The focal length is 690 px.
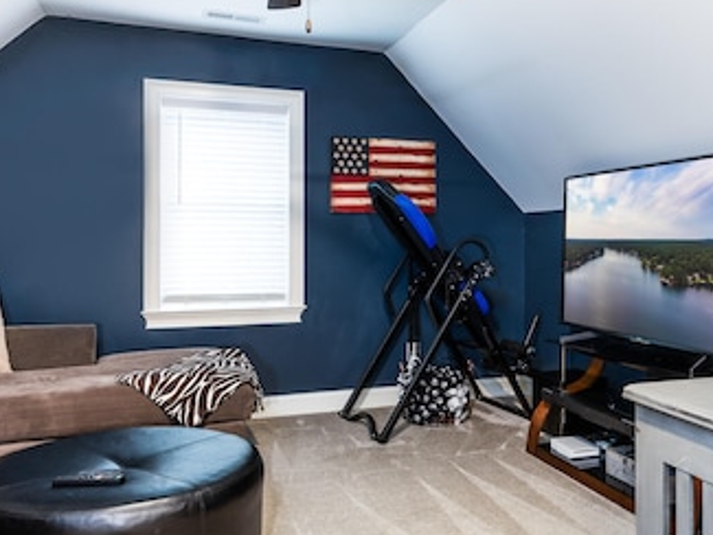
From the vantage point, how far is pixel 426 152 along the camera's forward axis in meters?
5.11

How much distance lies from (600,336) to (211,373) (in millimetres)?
2151

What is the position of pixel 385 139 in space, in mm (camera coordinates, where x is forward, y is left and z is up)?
(5041, -221, 956)

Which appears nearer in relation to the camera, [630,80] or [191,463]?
[191,463]

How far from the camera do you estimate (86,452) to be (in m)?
2.71

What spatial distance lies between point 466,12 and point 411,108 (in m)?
1.35

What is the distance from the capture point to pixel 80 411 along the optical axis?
3460 mm

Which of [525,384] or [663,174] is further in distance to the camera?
[525,384]

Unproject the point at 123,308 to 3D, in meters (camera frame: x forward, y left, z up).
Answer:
(4.69, 1.46, -0.24)

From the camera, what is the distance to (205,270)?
15.9 ft

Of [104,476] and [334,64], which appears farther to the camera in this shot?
[334,64]

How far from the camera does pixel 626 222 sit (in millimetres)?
3444

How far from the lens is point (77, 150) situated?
4589 millimetres

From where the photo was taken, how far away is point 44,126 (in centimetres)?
452

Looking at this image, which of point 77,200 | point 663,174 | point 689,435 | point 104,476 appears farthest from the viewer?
point 77,200

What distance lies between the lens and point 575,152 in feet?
13.3

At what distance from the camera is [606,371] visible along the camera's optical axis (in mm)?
4310

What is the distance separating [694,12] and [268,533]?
2.75m

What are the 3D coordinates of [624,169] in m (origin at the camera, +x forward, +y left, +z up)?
(3.47, -1.42, 0.52)

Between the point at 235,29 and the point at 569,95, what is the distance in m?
2.25

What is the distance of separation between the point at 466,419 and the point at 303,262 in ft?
5.10

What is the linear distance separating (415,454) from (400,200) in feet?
4.80

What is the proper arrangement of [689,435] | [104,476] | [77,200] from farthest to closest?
[77,200] > [104,476] > [689,435]
